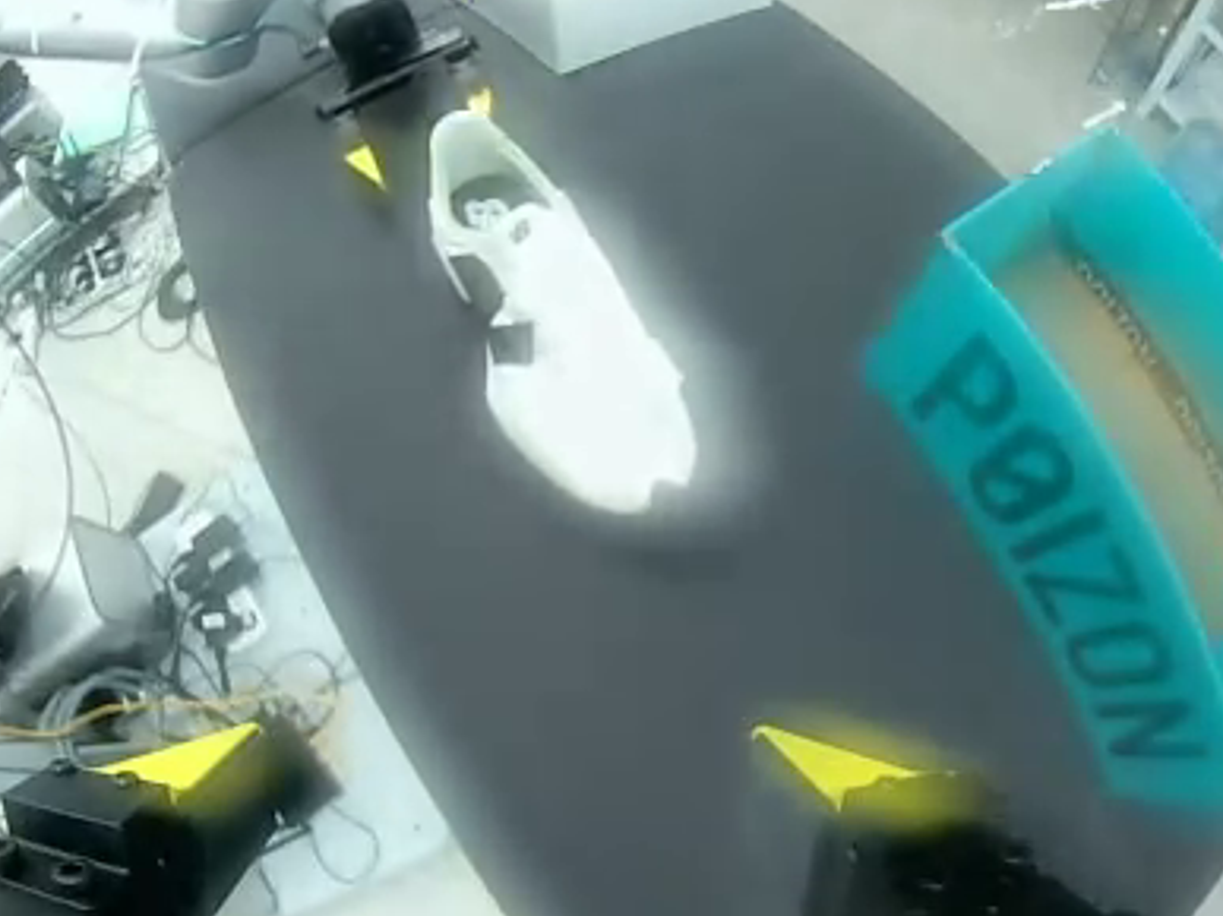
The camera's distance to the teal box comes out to 276 millimeters.
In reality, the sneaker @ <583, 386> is 89 millimeters wide.
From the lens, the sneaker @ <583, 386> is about 375 millimeters away.
